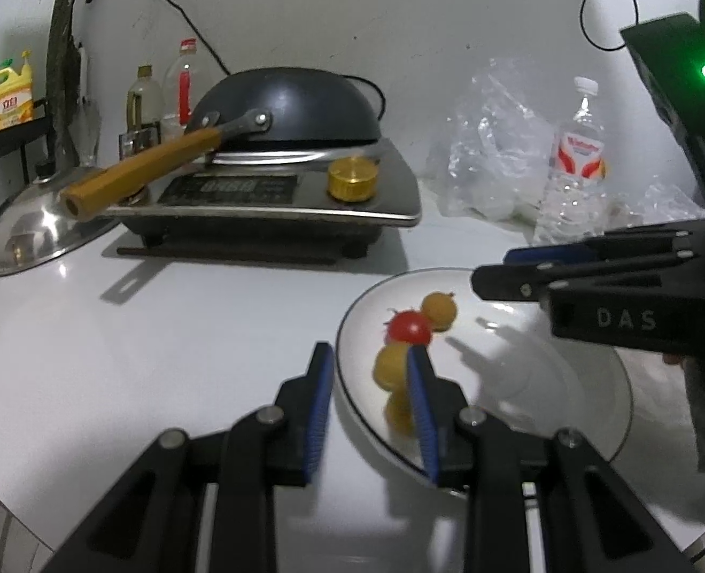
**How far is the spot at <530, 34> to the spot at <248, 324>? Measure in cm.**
Approximately 74.6 cm

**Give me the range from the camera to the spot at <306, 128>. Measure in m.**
Approximately 0.344 m

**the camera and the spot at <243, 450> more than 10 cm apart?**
Nope

